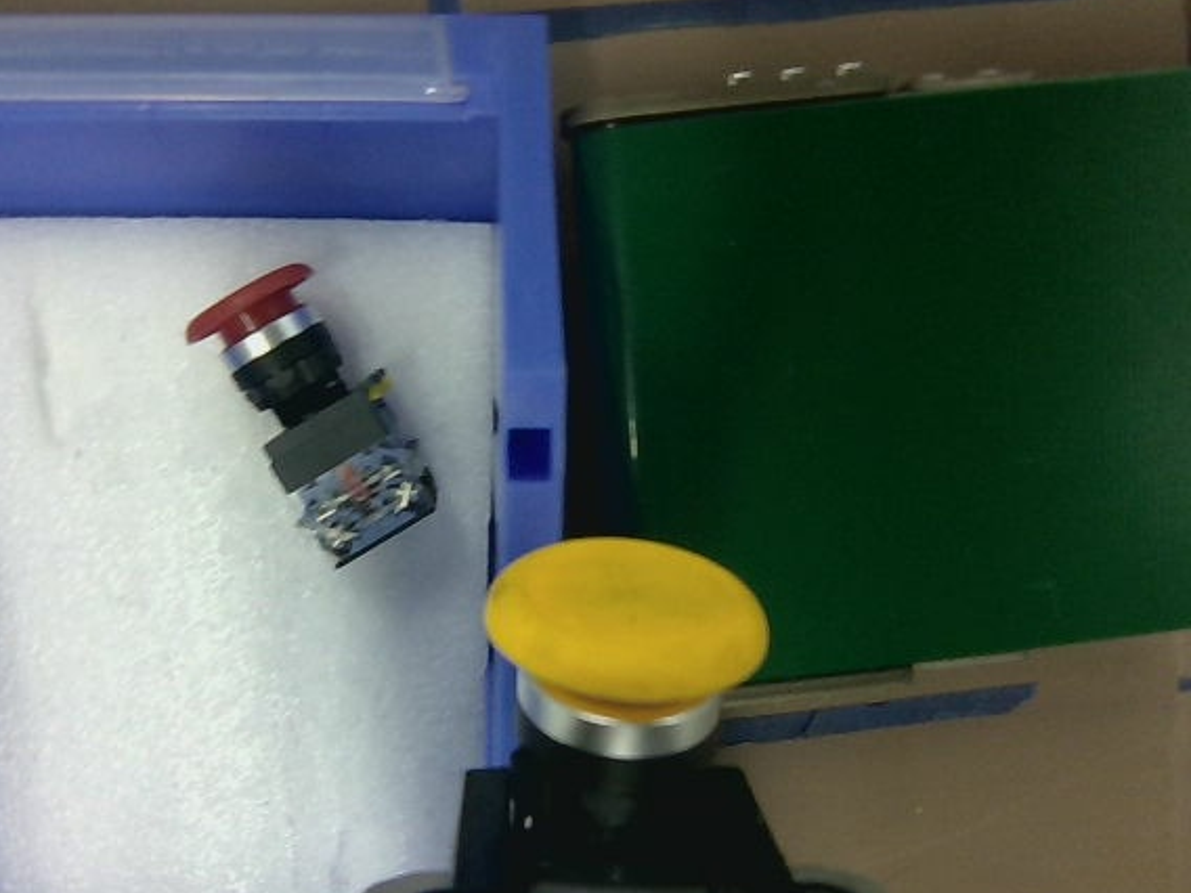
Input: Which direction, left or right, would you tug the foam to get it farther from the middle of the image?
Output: Left
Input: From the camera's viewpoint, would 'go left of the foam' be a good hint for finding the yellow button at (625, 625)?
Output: No
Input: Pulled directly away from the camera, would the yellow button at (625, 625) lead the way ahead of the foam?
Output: No
